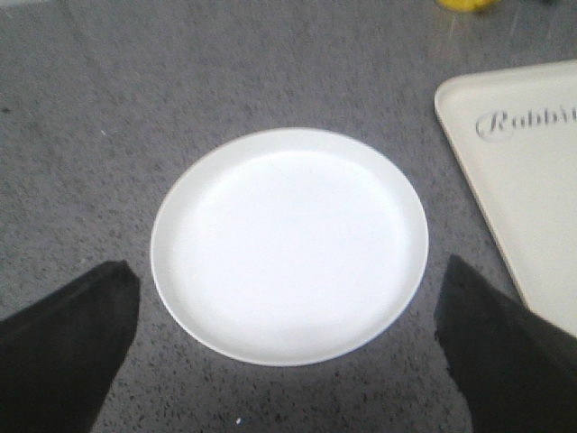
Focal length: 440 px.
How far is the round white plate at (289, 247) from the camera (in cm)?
29.4
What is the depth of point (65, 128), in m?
0.410
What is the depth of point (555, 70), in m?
0.390
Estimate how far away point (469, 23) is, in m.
0.462
